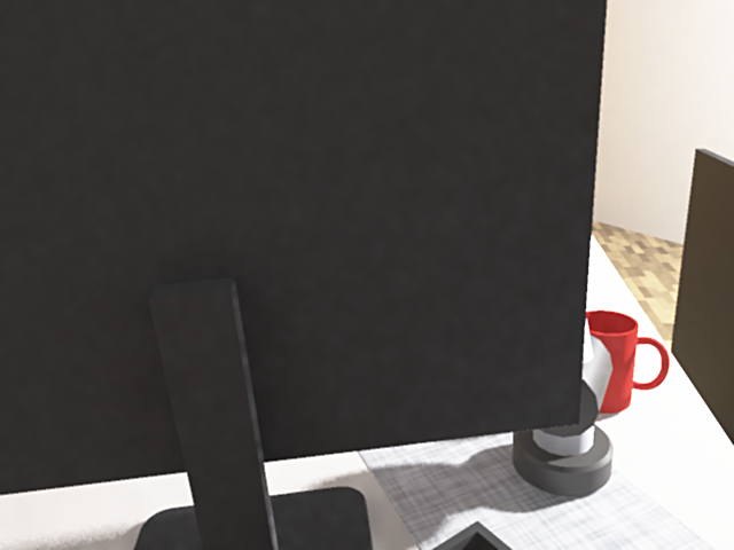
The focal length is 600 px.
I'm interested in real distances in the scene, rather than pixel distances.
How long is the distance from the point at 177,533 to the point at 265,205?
34.8 cm

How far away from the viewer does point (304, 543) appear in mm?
544

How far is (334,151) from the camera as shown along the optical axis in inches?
16.04

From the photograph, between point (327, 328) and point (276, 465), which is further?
point (276, 465)

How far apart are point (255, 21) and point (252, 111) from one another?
55 millimetres

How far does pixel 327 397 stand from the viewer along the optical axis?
474mm

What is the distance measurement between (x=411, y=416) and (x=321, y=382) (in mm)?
81

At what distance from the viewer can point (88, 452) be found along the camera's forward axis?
18.47 inches

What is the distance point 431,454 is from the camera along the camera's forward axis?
664 mm

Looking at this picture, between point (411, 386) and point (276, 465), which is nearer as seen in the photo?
point (411, 386)

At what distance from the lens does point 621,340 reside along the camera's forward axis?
2.222 ft

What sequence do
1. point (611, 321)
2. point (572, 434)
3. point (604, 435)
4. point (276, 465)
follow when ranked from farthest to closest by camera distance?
point (611, 321) > point (276, 465) > point (604, 435) > point (572, 434)

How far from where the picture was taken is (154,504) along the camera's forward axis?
62.1cm

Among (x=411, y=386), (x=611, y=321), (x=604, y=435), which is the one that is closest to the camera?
(x=411, y=386)

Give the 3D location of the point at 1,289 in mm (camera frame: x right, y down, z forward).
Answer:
(-255, 10, 417)

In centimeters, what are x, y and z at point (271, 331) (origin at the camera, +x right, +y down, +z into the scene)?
(-7.2, 4.3, 44.9)

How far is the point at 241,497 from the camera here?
1.532ft

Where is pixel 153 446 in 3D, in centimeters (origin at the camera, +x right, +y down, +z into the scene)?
(-16.9, 13.6, 47.3)

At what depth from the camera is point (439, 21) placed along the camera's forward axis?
15.16 inches

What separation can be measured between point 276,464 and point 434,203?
0.386m

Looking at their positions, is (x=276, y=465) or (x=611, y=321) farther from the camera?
(x=611, y=321)

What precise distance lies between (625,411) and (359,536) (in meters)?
0.364

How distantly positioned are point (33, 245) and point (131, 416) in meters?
0.147
